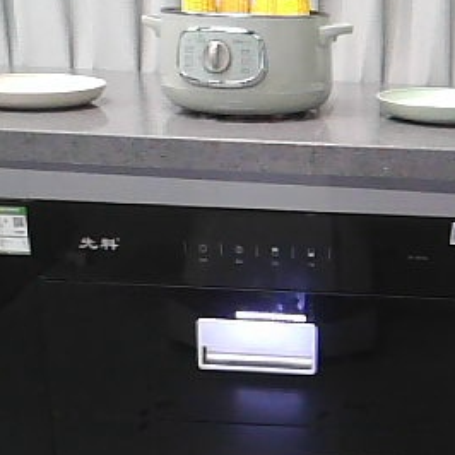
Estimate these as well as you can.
- length estimate for the pot @ (x=224, y=62): 0.234 metres
- width across the pot @ (x=224, y=62): 0.127 metres
- the pot @ (x=224, y=62) range from camera: 1.105 metres
